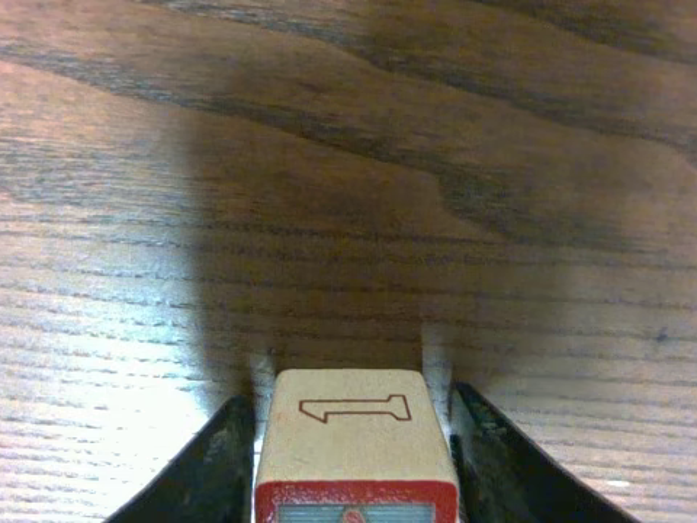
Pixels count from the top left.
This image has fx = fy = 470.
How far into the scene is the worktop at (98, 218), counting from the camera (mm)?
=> 84
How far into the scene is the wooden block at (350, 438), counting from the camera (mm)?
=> 77
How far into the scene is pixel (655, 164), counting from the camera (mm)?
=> 84
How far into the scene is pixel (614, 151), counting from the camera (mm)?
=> 83
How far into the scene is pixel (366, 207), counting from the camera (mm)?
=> 85
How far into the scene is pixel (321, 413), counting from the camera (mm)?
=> 82
